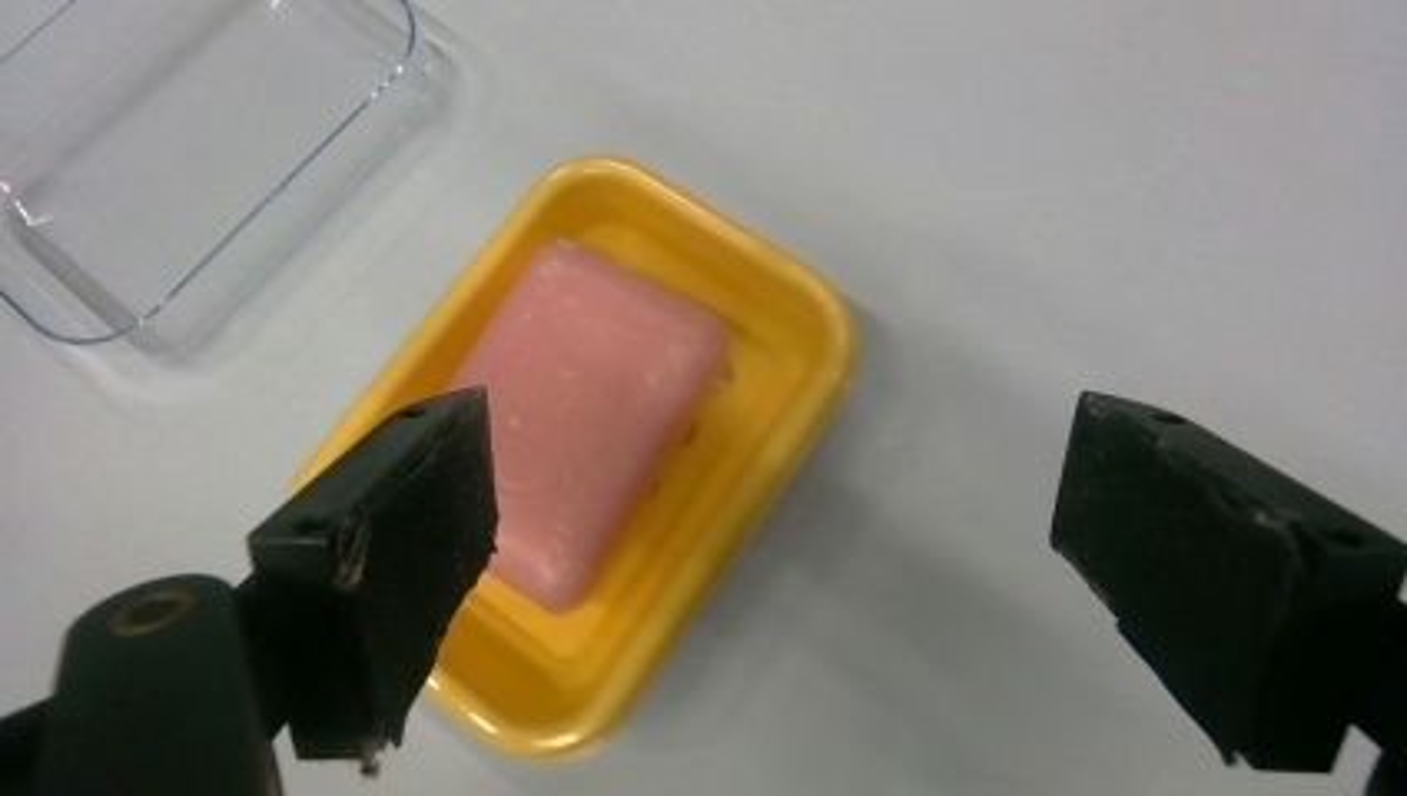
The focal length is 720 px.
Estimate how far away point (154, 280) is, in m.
0.22
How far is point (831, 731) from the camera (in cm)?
18.1
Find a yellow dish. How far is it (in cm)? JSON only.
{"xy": [539, 678], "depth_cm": 17.0}
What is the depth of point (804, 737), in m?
0.18
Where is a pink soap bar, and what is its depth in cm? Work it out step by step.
Position in the image: (592, 359)
Edge pixels: (467, 362), (651, 474)
Apparent size = √((651 − 467)² + (474 − 362)²) = 215 px
Actual size ≈ 5.0 cm
Depth = focal length × actual size / apparent size = 720 × 5.0 / 215 = 16.7 cm
